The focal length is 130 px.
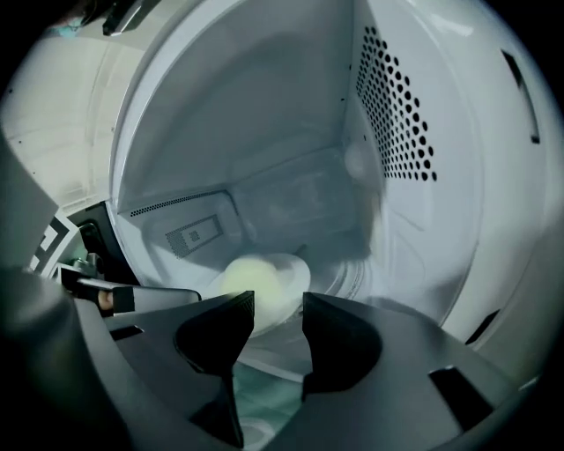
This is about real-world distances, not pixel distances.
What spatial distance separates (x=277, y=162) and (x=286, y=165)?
0.02 m

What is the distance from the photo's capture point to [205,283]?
0.746ft

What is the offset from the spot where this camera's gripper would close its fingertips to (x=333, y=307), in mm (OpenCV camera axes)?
(37, -8, -43)

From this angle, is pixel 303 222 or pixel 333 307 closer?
pixel 333 307

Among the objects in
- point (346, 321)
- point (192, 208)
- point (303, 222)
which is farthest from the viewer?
point (303, 222)

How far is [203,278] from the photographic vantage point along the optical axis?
0.23 meters

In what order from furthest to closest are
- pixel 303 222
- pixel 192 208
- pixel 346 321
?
1. pixel 303 222
2. pixel 192 208
3. pixel 346 321

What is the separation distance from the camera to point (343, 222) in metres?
0.27

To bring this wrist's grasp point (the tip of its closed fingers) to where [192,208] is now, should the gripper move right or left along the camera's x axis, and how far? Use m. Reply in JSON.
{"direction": "left", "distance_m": 0.174}

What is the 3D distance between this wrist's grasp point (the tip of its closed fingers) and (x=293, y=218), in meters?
0.22

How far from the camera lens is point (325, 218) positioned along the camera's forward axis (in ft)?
0.93

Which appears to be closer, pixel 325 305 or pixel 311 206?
pixel 325 305

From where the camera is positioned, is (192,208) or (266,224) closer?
(192,208)

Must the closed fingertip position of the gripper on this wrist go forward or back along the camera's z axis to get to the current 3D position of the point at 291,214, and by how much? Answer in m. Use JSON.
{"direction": "forward", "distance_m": 0.205}

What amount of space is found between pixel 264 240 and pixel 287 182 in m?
0.16

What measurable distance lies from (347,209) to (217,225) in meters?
0.30

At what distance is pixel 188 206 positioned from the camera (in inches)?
9.38

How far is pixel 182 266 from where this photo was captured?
0.22 m

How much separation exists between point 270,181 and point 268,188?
1.8cm

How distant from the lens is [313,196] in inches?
10.98

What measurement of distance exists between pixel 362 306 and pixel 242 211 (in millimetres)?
329

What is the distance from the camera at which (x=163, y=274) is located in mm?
180

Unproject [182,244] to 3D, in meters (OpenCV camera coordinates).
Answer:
(-0.189, 0.036, 0.226)

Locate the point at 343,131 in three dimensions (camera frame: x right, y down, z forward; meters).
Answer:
(0.087, -0.128, 0.146)

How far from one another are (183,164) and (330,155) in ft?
0.81

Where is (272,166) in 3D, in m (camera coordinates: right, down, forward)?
(-0.013, -0.126, 0.264)

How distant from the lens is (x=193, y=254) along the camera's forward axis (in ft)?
0.79
